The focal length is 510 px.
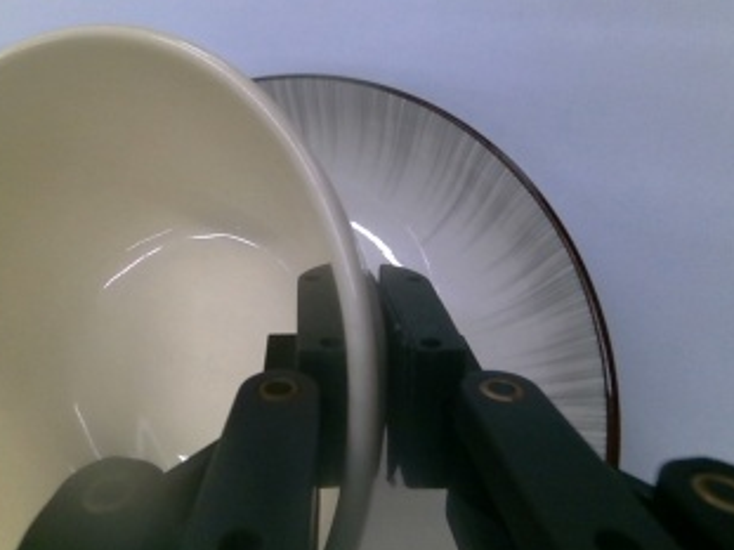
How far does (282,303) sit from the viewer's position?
13.1cm

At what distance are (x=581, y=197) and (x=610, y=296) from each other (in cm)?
3.1

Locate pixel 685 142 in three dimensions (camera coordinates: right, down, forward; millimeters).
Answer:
(92, -39, 160)

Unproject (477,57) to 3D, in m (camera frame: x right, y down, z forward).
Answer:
(0.038, -0.075, 0.182)

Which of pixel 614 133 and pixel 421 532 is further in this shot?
pixel 614 133

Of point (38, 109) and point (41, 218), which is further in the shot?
point (41, 218)

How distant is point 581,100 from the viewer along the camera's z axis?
0.17 m

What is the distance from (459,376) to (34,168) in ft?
0.40

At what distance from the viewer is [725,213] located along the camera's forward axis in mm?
152

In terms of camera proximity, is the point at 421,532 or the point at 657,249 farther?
the point at 657,249

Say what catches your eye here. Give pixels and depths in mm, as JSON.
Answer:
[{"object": "plate", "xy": [473, 215], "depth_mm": 143}]

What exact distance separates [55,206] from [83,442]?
7.6cm

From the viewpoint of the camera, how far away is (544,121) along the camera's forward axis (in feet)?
0.56

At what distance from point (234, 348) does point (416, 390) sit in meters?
0.07

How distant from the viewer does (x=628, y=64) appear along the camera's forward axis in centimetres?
17.0

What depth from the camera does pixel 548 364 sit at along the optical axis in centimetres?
12.7

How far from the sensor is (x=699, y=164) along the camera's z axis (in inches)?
6.18

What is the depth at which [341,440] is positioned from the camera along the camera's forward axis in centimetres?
7.6
